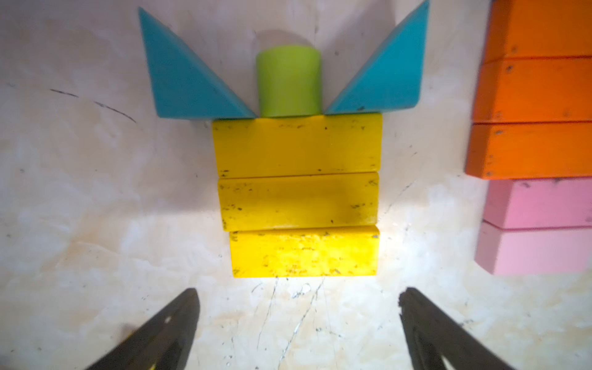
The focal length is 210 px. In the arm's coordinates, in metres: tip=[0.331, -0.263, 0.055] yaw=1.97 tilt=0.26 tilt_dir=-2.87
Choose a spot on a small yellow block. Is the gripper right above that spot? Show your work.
Small yellow block: pixel (331, 251)
Where the gripper would land: (297, 258)
Gap right in the image ≈ 0.021 m
Gap up in the image ≈ 0.004 m
Image right, in the arm's axes = (cos(yaw), sin(yaw)) = (cos(1.97), sin(1.97)) = (-0.389, 0.921)
Image up, in the arm's axes = (-sin(yaw), cos(yaw)) = (-0.921, -0.389)
Move = gap right × image right + gap up × image up = 0.021 × (-0.389, 0.921) + 0.004 × (-0.921, -0.389) = (-0.012, 0.018) m
Target = tip + move = (0.331, -0.263) + (-0.012, 0.018) = (0.319, -0.245) m
Distance to move = √((-0.012)² + 0.018²) = 0.022 m
Lined up (within 0.02 m)? 0.022 ≥ 0.02, so no
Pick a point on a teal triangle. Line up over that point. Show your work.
Teal triangle: pixel (192, 94)
Where the gripper would land: (297, 258)
Gap right in the image ≈ -0.046 m
Gap up in the image ≈ 0.086 m
Image right, in the arm's axes = (cos(yaw), sin(yaw)) = (cos(1.97), sin(1.97)) = (-0.389, 0.921)
Image up, in the arm's axes = (-sin(yaw), cos(yaw)) = (-0.921, -0.389)
Move = gap right × image right + gap up × image up = -0.046 × (-0.389, 0.921) + 0.086 × (-0.921, -0.389) = (-0.061, -0.076) m
Target = tip + move = (0.331, -0.263) + (-0.061, -0.076) = (0.270, -0.339) m
Distance to move = √((-0.061)² + (-0.076)²) = 0.097 m
Lined up before moving (within 0.02 m)? 0.097 ≥ 0.02, so no
